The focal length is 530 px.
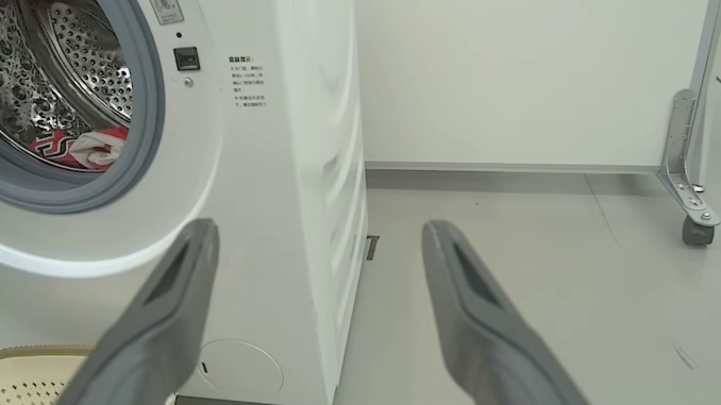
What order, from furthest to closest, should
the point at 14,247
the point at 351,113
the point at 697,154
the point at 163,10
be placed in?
the point at 697,154 > the point at 351,113 > the point at 14,247 > the point at 163,10

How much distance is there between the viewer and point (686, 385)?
68.1 centimetres

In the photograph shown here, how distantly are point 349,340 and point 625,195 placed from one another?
27.14 inches

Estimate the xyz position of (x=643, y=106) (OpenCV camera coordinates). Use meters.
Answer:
(0.503, -0.172, 1.000)

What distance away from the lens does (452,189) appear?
1.18 meters

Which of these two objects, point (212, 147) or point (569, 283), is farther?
point (569, 283)

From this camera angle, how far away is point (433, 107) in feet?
3.40

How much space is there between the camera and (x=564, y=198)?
112.1 centimetres

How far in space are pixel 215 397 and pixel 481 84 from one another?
0.72 metres

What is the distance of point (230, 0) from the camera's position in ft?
1.34

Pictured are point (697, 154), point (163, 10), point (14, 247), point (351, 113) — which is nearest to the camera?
point (163, 10)

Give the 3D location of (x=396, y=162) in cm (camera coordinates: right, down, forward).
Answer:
(6.9, -8.6, 110.3)

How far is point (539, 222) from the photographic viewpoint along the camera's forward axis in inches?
41.04

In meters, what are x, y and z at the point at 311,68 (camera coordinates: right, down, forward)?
(-0.049, -0.130, 0.505)

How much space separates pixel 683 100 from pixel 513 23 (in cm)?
33.4

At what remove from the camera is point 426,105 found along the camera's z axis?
40.79 inches

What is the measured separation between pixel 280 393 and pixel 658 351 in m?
0.51

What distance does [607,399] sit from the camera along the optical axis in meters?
0.67

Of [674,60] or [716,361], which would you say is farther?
[674,60]

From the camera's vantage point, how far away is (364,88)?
1027 mm

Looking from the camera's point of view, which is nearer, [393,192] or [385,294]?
[385,294]

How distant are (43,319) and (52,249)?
0.351ft

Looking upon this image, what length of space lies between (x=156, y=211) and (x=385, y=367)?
1.265 feet
